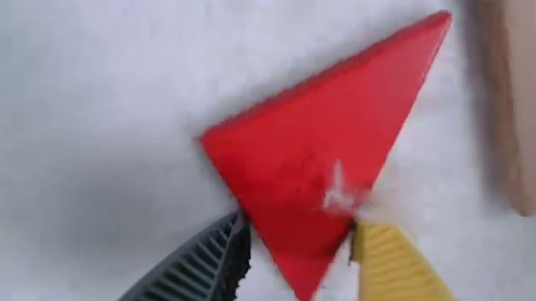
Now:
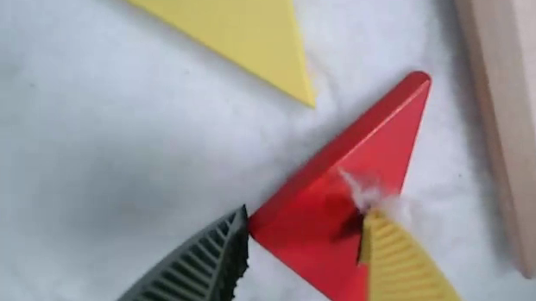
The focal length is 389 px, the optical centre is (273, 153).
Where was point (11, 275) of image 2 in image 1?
out of view
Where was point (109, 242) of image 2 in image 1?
[44, 144]
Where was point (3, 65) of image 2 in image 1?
out of view
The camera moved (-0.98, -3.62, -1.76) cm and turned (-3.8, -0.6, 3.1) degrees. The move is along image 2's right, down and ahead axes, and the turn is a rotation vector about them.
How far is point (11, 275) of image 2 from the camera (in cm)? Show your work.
Same point in image 1: out of view, so can't triangulate
Depth by eye ≈ 13.6 cm
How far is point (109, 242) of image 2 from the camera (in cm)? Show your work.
Same point in image 1: (44, 144)
Lens distortion: small
Without the rotation = (44, 144) rotated by (3.8, 0.6, -3.1) degrees = (48, 131)
Shift in y = 131 - 242 = -111 px
Pixels from centre = 131 - 153 = -22 px
Depth = (focal length * move down - pixels from centre * move ahead) / shift = (389 * (-3.62) - (-22) * (-1.76)) / (-111) = (-1408.18 - 38.72) / (-111) = -1446.9 / (-111) = 13.0 cm
